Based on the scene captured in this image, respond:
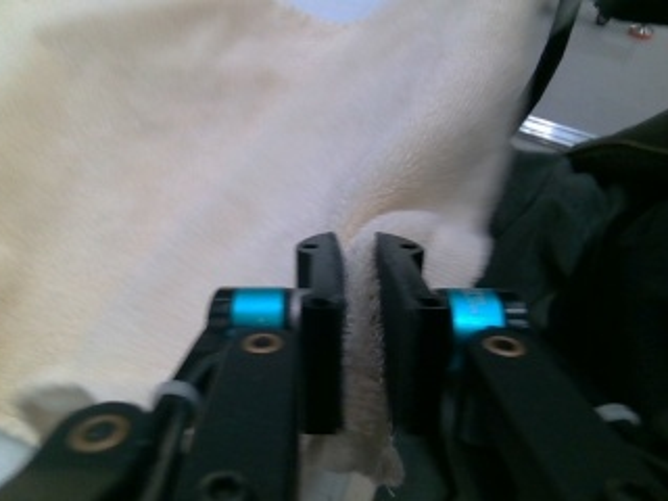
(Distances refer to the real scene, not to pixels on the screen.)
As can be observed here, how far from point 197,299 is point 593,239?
23.4 centimetres

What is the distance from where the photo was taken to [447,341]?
0.260ft

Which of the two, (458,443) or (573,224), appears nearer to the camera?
(458,443)

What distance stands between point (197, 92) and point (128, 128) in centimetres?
4.8

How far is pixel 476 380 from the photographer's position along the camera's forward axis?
0.224ft

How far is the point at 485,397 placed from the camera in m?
0.065

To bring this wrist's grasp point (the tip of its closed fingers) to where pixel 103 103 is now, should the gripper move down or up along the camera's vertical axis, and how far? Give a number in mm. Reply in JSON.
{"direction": "up", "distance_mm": 97}

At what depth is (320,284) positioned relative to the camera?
0.086m

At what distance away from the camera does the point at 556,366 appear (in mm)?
67

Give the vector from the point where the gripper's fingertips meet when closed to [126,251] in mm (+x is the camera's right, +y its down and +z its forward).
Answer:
(-110, -7, 112)

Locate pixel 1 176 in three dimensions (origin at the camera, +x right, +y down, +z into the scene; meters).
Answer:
(-0.179, -0.040, 0.233)

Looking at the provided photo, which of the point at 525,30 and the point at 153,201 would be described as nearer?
the point at 525,30

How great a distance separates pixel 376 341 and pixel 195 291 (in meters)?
0.123

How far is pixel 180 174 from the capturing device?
0.827 ft

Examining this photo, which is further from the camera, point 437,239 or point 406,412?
point 437,239

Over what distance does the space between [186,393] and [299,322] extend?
0.023 m

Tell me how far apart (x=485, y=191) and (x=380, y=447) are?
0.305 ft

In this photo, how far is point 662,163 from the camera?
28.3 centimetres

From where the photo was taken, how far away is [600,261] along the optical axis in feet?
0.898

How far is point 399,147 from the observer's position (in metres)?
0.139

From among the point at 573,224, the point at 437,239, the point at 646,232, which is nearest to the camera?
the point at 437,239

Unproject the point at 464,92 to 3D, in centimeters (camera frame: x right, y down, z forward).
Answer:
(4.0, -4.9, 14.3)

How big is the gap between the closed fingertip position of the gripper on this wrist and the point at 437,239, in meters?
0.036

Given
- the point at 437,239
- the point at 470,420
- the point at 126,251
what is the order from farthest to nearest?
the point at 126,251 > the point at 437,239 > the point at 470,420

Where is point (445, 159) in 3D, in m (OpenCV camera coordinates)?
(0.034, -0.028, 0.141)

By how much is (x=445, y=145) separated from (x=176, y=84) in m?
0.208

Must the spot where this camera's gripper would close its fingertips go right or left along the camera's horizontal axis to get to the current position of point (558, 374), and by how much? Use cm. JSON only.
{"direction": "right", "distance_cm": 2.8}
